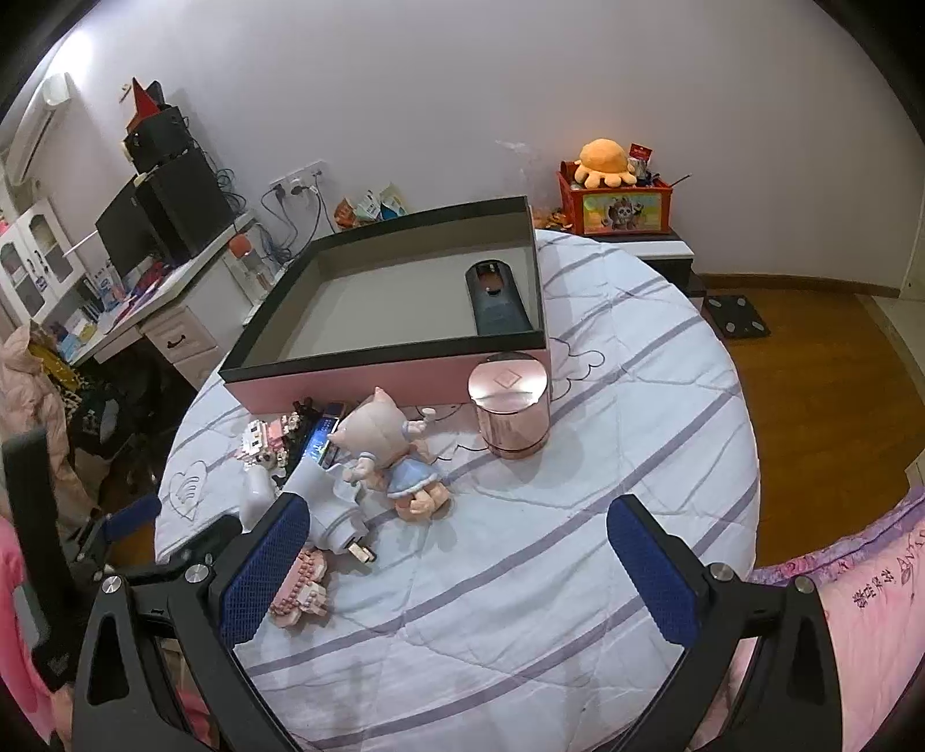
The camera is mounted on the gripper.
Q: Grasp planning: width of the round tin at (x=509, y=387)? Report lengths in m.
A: 0.042
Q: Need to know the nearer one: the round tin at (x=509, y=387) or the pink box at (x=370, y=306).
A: round tin
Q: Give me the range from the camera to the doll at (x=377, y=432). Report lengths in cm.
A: 20.0
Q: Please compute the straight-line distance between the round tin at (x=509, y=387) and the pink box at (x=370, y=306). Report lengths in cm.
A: 23.0
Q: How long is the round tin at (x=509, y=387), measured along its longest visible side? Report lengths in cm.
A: 6.5
